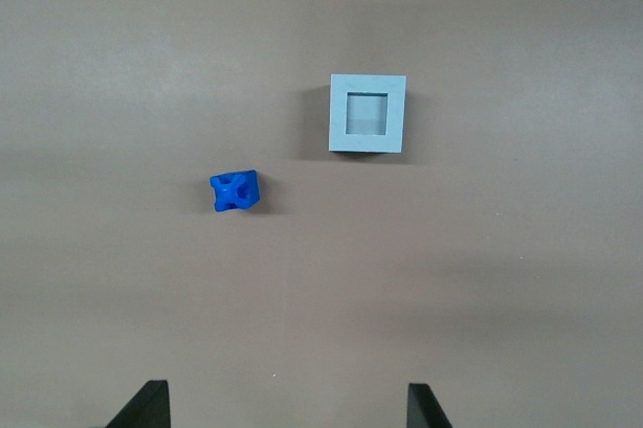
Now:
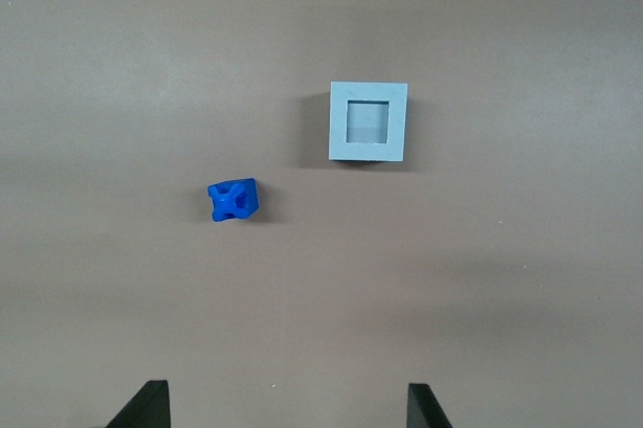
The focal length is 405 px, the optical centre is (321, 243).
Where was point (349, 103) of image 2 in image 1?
[348, 95]
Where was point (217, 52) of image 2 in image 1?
[219, 46]
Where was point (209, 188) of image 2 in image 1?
[212, 179]
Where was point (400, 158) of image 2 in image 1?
[399, 149]
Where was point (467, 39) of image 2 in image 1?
[465, 33]
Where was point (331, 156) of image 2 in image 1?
[331, 147]
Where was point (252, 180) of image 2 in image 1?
[254, 172]
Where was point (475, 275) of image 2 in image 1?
[473, 266]
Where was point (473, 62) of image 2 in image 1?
[471, 56]
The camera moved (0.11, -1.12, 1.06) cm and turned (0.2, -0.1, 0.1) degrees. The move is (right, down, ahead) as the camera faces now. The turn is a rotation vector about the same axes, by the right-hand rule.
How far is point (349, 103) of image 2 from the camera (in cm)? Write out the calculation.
In image 1: (348, 95)
Lens distortion: small
Without the rotation = (348, 95) rotated by (-0.2, 0.1, -0.1) degrees = (348, 97)
Parallax in y = 97 − 103 = -6 px, too small to triangulate
Estimated depth ≈ 48.4 cm
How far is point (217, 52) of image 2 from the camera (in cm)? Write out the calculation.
In image 1: (219, 46)
Lens distortion: small
Without the rotation = (219, 46) rotated by (-0.2, 0.1, -0.1) degrees = (220, 48)
Parallax in y = 48 − 52 = -4 px, too small to triangulate
Estimated depth ≈ 53.9 cm
